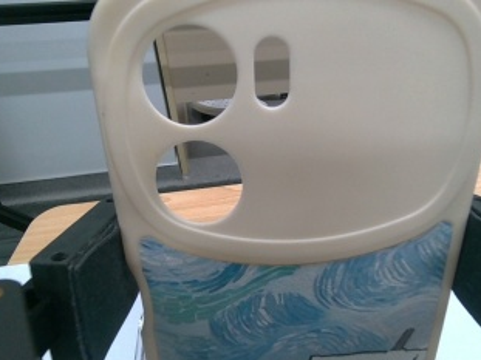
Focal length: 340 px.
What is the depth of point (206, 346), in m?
0.077
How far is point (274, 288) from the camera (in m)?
0.073
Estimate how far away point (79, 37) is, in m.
1.062
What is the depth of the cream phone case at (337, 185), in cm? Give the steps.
Physical span ≈ 7.5 cm
Edges: (112, 185), (474, 185)
Span in the image = 474 − 112 = 362 px
Depth = focal length × physical span / span in the image = 340 × 7.5 / 362 = 7.0 cm
